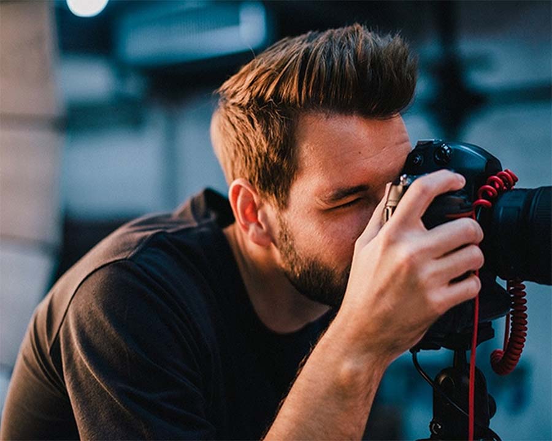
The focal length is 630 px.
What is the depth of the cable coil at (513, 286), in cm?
79.0
